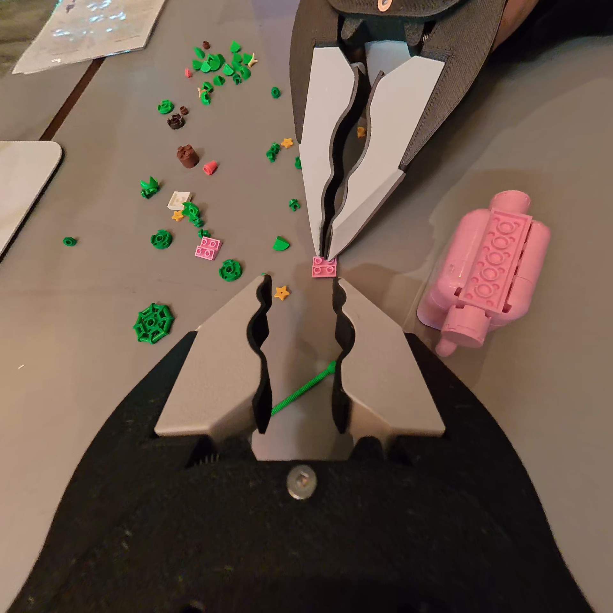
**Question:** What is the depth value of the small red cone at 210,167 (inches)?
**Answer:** It's roughly 8.6in from the lens.

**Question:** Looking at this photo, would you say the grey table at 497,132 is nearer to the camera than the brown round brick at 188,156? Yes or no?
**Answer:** yes

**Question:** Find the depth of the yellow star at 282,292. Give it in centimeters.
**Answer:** 17.2cm or so.

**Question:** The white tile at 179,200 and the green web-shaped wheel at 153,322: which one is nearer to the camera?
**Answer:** The nearer one is the green web-shaped wheel.

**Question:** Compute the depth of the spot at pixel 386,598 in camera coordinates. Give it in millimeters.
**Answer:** Around 38mm.

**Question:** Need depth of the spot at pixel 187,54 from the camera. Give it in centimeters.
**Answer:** Its depth is about 29.2cm.

